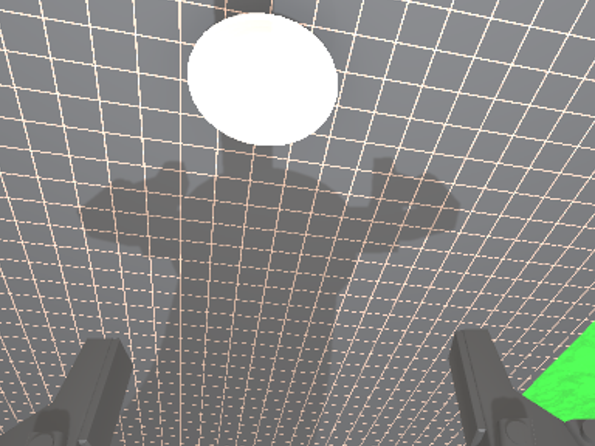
Query: Tell me which is closer to the gripper: point 72,245 or the bowl at 262,79.
(A) the bowl at 262,79
(B) point 72,245
Result: A
Query: Is point 535,225 left or right of the robot hand?
(A) left
(B) right
Result: B
Query: How far does the arm still need to advance before the fingertips are even with point 535,225?
(A) 38.0 cm
(B) 27.1 cm
(C) 13.8 cm
(D) 19.3 cm
Result: D
